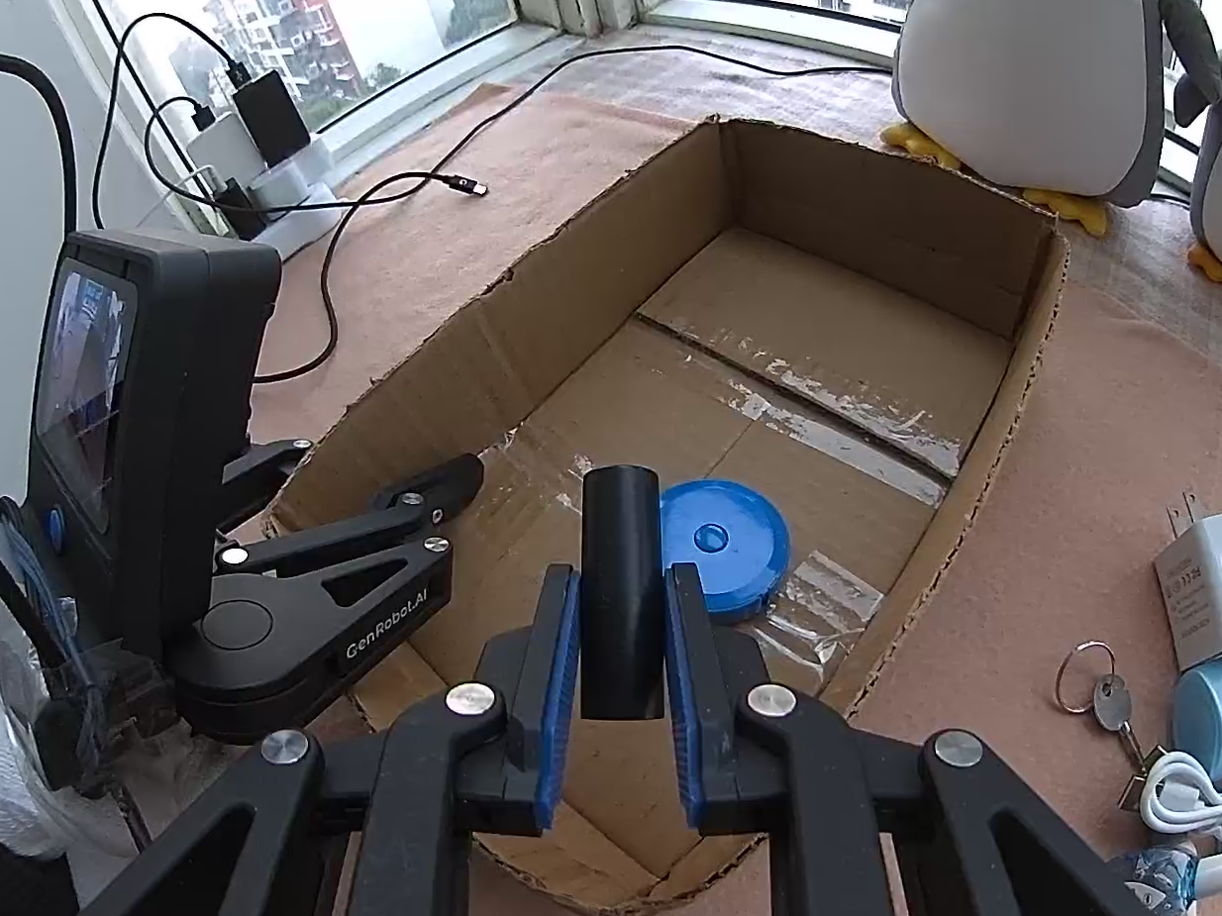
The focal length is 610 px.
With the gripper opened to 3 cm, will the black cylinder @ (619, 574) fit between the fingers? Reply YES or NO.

YES

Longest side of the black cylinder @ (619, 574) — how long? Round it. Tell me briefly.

5 cm, roughly.

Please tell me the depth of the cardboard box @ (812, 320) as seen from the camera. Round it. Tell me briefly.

Roughly 25 cm from the viewpoint.

